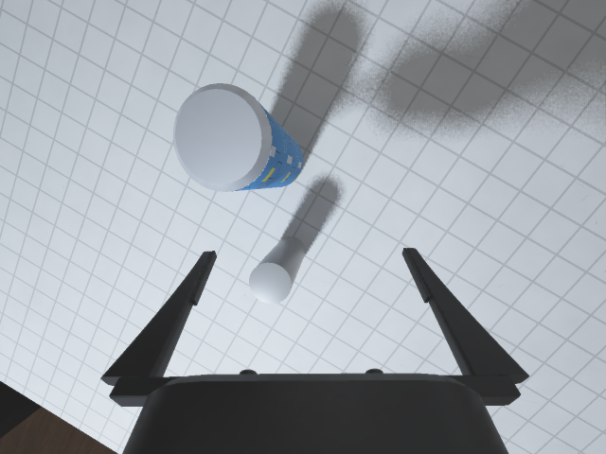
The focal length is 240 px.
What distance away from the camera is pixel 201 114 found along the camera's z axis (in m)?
0.12

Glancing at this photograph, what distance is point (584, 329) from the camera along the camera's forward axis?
24.3cm

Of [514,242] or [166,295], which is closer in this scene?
[514,242]

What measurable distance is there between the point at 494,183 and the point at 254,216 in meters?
0.24

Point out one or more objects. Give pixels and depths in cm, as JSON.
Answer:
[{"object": "can", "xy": [233, 142], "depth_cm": 12.0}, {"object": "cylinder", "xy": [277, 270], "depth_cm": 17.8}]

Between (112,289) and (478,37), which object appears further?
(112,289)

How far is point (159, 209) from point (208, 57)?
16.8 centimetres

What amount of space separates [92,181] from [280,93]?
9.42 inches

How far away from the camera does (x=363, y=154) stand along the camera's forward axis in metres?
0.24

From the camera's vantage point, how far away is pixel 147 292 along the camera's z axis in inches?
11.81

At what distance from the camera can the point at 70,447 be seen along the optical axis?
148.5cm

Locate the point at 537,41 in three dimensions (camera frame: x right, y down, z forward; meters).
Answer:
(0.198, -0.158, 0.207)

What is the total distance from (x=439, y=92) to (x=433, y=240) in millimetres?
139

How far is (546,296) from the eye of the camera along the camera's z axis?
242 mm

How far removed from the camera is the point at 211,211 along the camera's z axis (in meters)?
0.27

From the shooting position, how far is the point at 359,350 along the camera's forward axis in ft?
0.91

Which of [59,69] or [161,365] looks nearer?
[161,365]

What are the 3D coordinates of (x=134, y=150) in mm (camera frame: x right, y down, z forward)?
(-185, -84, 269)
